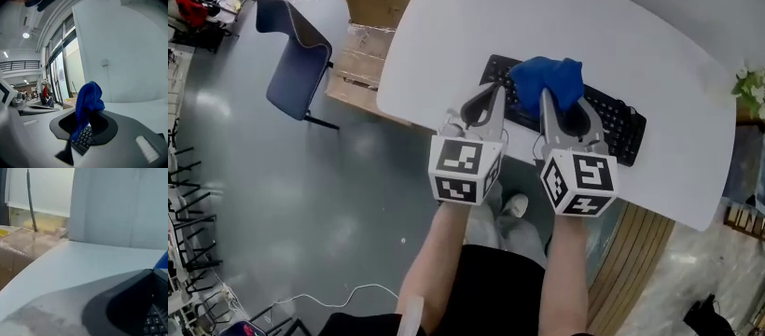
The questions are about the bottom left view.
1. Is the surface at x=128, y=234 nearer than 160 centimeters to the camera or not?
Yep.
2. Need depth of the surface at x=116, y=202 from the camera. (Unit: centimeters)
I'd say 64.4 centimeters.
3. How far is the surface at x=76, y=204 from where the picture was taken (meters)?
0.702 meters or so.
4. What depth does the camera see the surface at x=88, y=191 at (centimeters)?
Approximately 66.3 centimeters.
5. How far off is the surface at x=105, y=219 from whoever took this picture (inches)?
It's 28.0 inches away.
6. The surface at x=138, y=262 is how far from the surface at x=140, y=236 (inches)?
The distance is about 10.3 inches.
